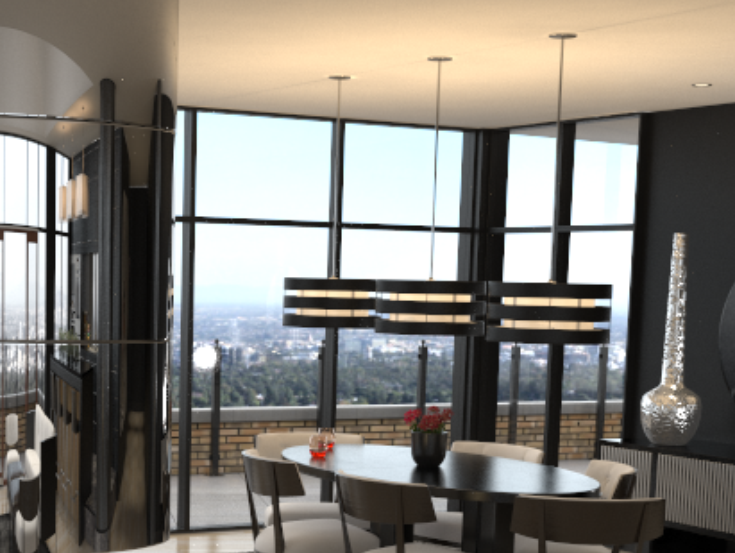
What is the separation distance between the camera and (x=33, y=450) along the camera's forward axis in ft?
13.9

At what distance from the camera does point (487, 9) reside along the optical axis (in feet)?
21.4

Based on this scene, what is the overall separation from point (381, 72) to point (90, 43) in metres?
4.24

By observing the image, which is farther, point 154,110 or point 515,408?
point 515,408

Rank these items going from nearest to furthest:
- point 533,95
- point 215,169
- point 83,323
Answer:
point 83,323 → point 533,95 → point 215,169

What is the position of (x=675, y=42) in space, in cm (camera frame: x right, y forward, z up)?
(134, 731, 101)

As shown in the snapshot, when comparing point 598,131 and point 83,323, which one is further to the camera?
point 598,131

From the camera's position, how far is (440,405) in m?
11.3

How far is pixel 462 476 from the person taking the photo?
741 cm

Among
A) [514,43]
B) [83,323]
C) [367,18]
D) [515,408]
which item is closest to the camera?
[83,323]

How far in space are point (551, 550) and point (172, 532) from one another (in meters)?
3.41

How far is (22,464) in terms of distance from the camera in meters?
4.21

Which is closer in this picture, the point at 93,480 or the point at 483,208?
the point at 93,480

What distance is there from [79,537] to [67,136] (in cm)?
109

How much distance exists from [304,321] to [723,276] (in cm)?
268

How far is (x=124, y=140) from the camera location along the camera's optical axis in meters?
4.37

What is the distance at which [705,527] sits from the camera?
8763 mm

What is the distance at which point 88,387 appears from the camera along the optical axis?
4301mm

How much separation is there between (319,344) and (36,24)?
666 cm

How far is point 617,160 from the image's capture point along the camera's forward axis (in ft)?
34.0

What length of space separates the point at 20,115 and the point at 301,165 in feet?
21.3

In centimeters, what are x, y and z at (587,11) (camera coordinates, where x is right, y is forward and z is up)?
(85, 654, 102)

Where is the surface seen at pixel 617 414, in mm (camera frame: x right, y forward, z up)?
(1595, 10253, -887)
